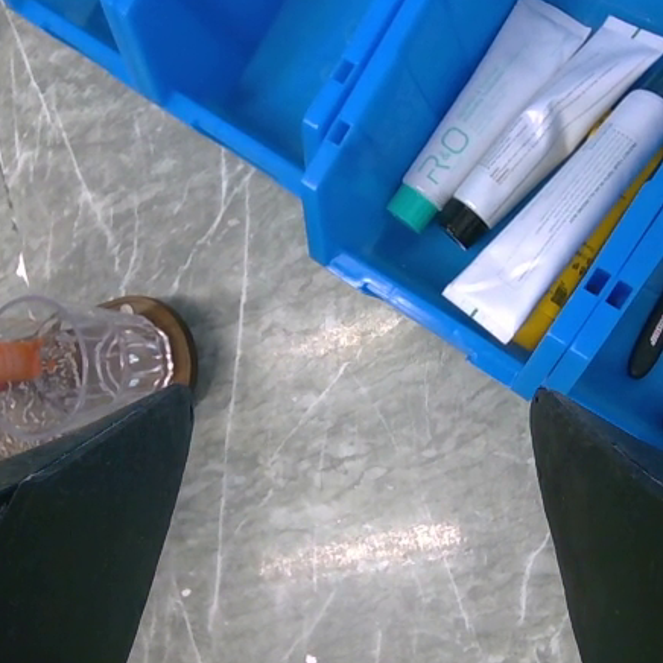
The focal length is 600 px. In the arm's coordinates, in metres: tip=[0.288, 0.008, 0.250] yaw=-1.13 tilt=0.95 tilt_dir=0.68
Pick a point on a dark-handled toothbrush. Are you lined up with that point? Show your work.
Dark-handled toothbrush: at (660, 326)
Where the gripper would land if lowered vertically: (481, 371)
Offset right in the picture ≈ 0.095 m
Offset up in the picture ≈ 0.024 m
Picture right, in the arm's axes = (cos(yaw), sin(yaw)) = (cos(-1.13), sin(-1.13)) = (0.427, -0.904)
Picture up, in the arm's axes = (-sin(yaw), cos(yaw)) = (0.904, 0.427)
Move = offset right × picture right + offset up × picture up = 0.095 × (0.427, -0.904) + 0.024 × (0.904, 0.427) = (0.062, -0.076) m
New position = tip + move = (0.288, 0.008) + (0.062, -0.076) = (0.350, -0.068) m
Length of the move = √(0.062² + (-0.076)²) = 0.098 m
Lined up (within 0.02 m)? 0.098 ≥ 0.02, so no
